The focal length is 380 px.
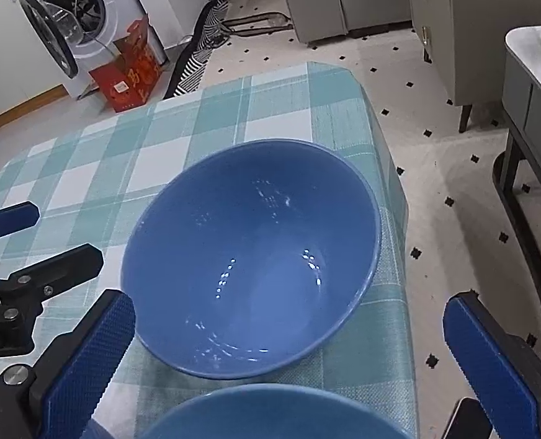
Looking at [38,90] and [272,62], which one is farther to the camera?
[38,90]

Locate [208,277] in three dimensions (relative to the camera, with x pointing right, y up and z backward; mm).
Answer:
(-47, -45, -287)

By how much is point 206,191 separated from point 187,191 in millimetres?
15

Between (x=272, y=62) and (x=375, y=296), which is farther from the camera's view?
(x=272, y=62)

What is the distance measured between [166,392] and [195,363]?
96 mm

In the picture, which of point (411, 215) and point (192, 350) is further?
point (411, 215)

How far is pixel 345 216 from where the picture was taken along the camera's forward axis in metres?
0.24

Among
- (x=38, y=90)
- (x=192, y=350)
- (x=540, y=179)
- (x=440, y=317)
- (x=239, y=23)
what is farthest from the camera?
(x=38, y=90)

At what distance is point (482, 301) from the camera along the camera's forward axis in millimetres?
637

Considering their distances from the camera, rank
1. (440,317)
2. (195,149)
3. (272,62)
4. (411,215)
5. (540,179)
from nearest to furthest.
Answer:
(195,149), (540,179), (440,317), (411,215), (272,62)

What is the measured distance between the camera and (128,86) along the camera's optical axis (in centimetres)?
142.7

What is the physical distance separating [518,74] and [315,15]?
2.978 feet

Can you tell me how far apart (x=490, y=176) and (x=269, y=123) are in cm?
63.1

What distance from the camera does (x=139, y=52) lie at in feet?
4.76

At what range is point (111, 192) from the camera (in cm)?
44.3

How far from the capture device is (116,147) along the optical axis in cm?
50.1

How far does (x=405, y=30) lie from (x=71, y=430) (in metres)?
1.51

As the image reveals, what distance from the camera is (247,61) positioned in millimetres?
1424

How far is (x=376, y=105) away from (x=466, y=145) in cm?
30.2

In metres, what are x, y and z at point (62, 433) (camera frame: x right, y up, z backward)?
(-0.048, -0.050, -0.068)

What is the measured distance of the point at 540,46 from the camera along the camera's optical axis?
0.48 meters

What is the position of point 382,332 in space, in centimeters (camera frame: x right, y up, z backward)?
(7.7, -8.0, -24.9)

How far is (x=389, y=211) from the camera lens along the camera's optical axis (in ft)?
1.03
